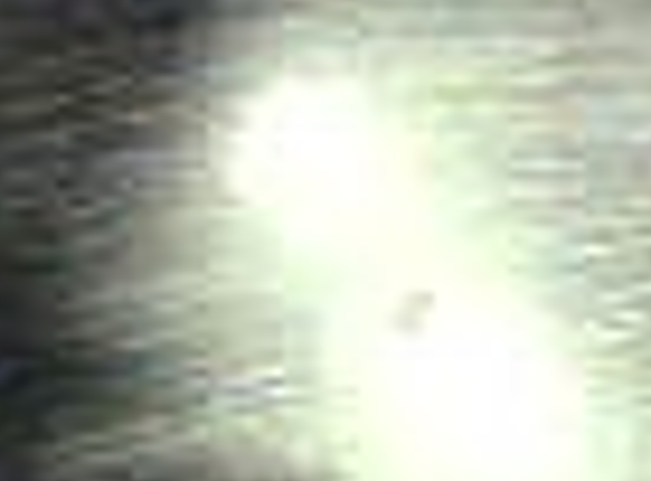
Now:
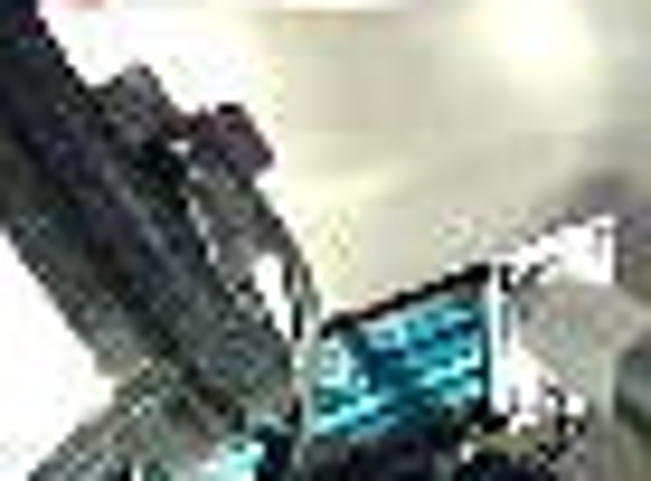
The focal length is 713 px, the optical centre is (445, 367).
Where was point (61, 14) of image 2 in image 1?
[358, 342]
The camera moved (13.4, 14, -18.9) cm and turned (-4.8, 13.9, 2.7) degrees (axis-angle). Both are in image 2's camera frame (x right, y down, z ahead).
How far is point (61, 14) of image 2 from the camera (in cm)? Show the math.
Match in image 1: (358, 342)
Lens distortion: too large to triangulate
Estimated depth: about 25.6 cm
